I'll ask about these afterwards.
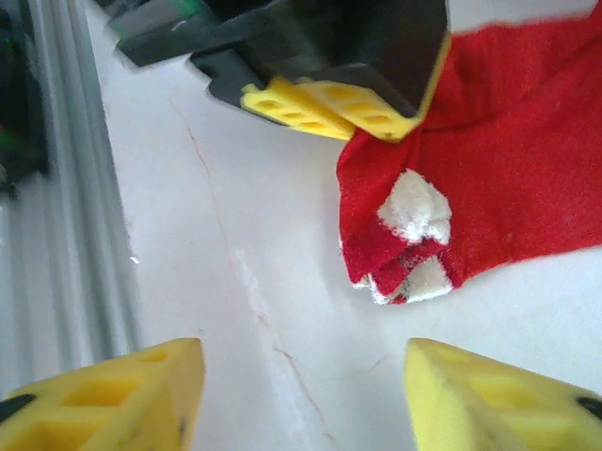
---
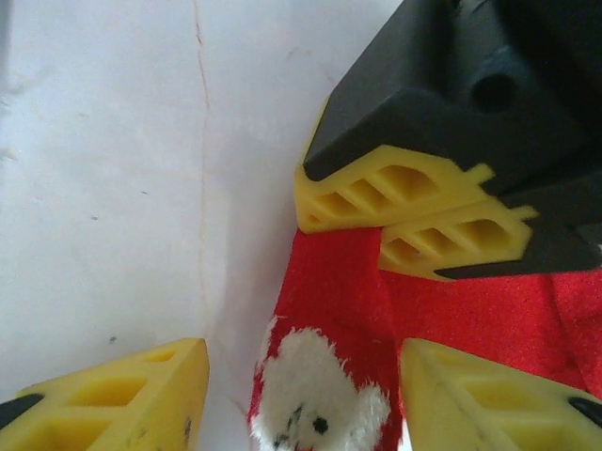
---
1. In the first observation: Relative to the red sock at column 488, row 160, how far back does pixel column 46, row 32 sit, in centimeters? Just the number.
14.6
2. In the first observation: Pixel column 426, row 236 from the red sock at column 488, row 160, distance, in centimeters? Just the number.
4.5
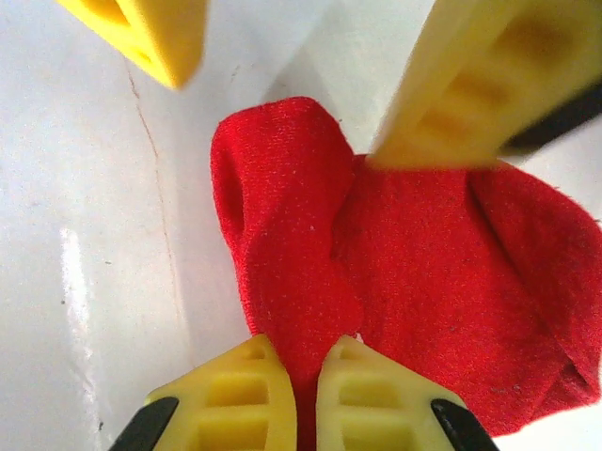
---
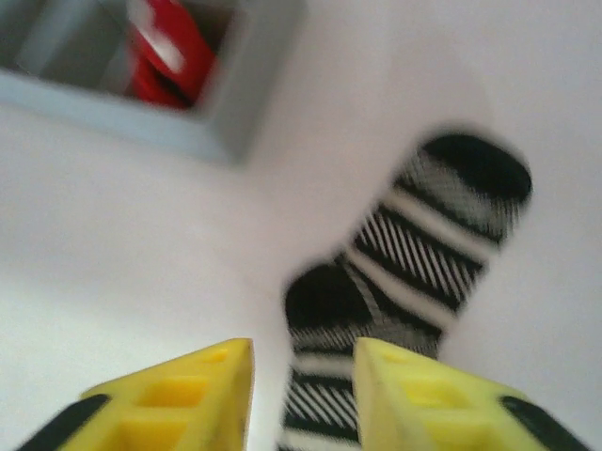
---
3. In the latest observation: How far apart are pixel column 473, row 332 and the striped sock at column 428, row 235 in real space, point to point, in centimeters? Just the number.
6.5
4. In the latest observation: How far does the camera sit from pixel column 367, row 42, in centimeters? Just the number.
28.3
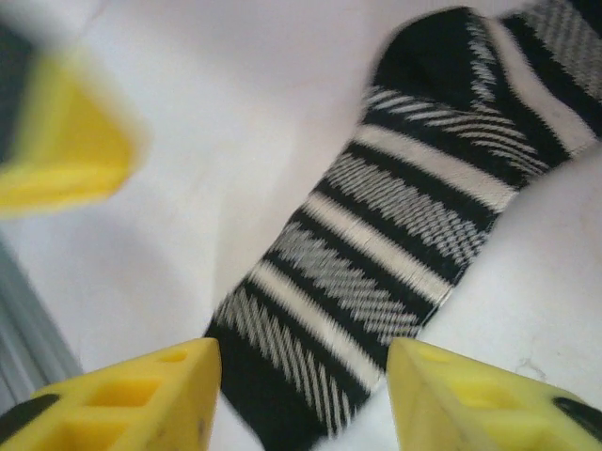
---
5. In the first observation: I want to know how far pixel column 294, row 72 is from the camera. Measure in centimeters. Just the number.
9.2
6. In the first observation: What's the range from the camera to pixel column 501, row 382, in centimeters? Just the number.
7.1
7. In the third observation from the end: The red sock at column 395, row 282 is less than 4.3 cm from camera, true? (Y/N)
N.
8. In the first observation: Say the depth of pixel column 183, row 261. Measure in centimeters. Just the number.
18.3
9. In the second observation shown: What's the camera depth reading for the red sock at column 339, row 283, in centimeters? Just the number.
9.7
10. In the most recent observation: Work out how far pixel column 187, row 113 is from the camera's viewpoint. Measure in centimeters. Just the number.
25.4
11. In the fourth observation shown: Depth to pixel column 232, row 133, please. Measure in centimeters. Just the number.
24.2
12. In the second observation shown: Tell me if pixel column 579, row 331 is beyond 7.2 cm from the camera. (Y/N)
Y.
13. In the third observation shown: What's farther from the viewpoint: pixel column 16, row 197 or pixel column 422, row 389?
pixel column 16, row 197
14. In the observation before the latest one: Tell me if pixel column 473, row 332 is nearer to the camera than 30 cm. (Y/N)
Y.
